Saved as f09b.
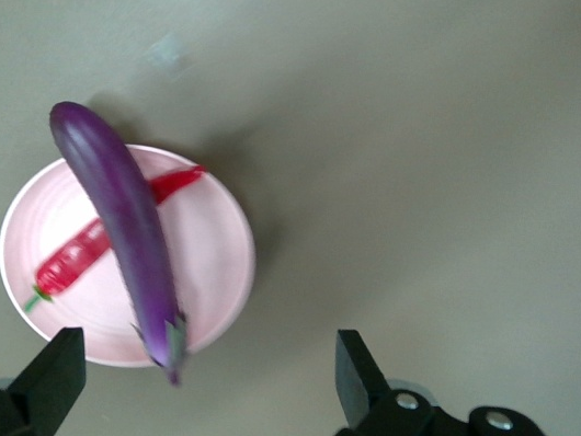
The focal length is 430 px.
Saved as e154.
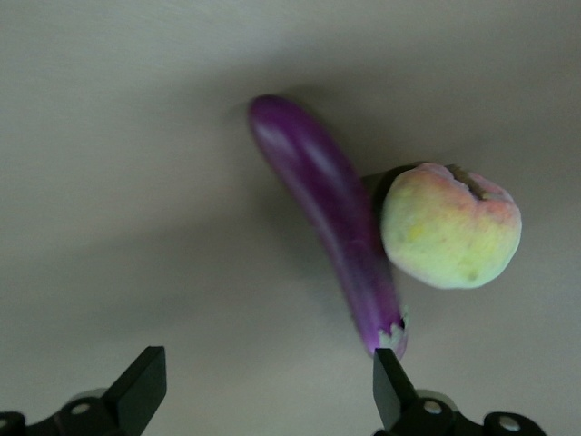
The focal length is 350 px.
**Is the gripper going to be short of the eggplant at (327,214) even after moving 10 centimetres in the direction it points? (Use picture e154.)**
no

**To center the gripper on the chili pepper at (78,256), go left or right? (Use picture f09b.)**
left

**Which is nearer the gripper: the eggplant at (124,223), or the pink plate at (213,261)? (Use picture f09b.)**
eggplant

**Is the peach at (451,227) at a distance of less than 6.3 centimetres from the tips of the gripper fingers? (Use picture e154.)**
no

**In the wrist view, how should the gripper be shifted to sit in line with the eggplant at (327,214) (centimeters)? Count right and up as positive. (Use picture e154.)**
(3.1, 6.3)

